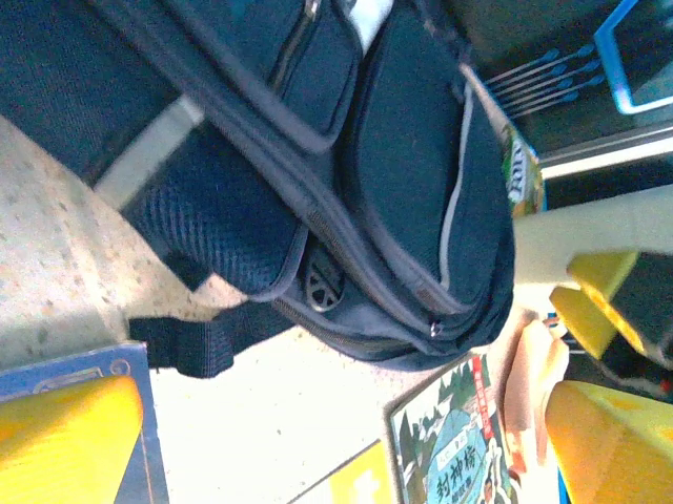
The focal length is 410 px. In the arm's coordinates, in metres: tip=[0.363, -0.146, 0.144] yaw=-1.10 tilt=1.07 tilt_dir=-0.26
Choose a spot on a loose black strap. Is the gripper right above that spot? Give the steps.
Loose black strap: pixel (200, 344)
Spot straight below the gripper: (107, 376)
Gap right in the image: about 0.022 m
Gap up in the image: about 0.014 m
Image right, in the arm's axes = (cos(yaw), sin(yaw)) = (cos(-1.10), sin(-1.10)) = (0.454, -0.891)
Image up, in the arm's axes = (-sin(yaw), cos(yaw)) = (0.891, 0.454)
Move = gap right * image right + gap up * image up = 0.022 * (0.454, -0.891) + 0.014 * (0.891, 0.454) = (0.022, -0.013) m
Target = tip + move = (0.363, -0.146) + (0.022, -0.013) = (0.385, -0.159) m
Distance to move = sqrt(0.022^2 + (-0.013)^2) = 0.026 m
Lined up (within 0.02 m)? 0.026 >= 0.02, so no
